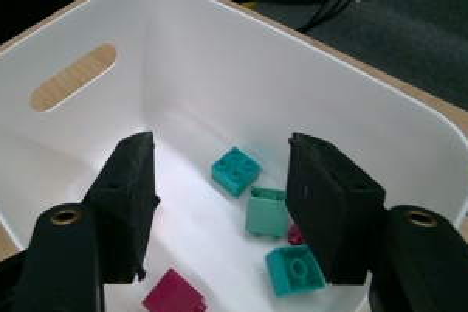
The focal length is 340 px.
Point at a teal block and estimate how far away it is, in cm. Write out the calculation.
Location: (295, 270)
Opposite edges: (289, 247), (300, 292)
Size in the image = √((300 − 289)² + (292 − 247)²) = 46 px
True size ≈ 3.1 cm
Distance from the camera = focal length × true size ÷ size in the image = 340 × 3.1 ÷ 46 = 22.9 cm
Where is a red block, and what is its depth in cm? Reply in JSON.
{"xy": [174, 300], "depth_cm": 23.8}
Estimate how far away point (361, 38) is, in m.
1.310
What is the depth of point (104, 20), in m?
0.264
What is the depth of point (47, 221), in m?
0.067
